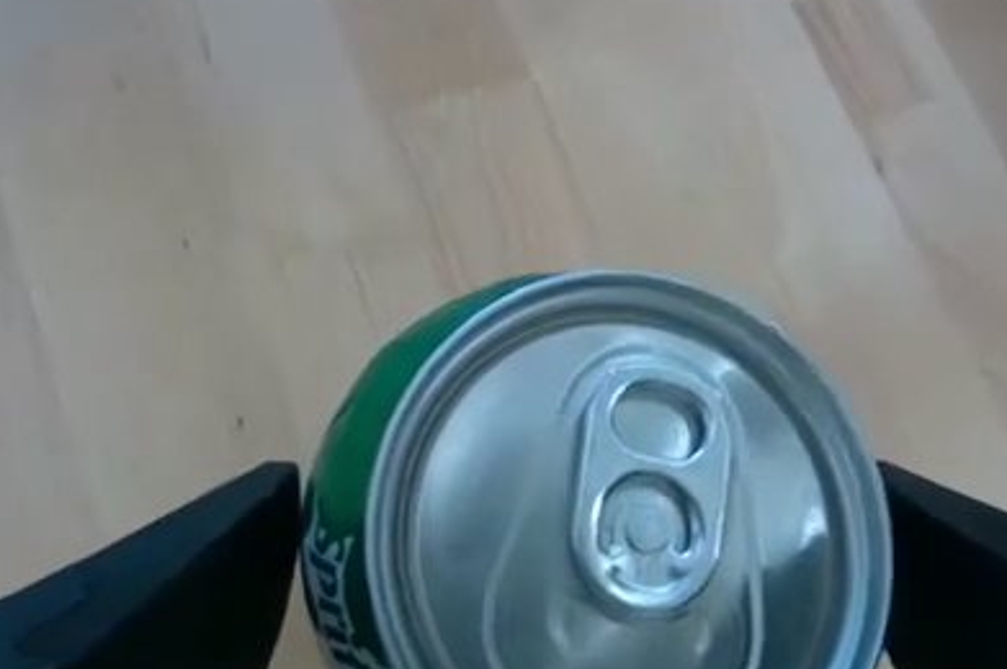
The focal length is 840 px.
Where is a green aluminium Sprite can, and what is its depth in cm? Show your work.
Pixel: (598, 557)
Edges: (305, 539), (887, 539)
Apparent span = 887 - 305 = 582 px
Real span ≈ 6.5 cm
Depth = focal length * real span / apparent span = 840 * 6.5 / 582 = 9.4 cm
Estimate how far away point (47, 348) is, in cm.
19.3
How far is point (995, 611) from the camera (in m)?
0.08
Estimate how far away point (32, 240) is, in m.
0.20
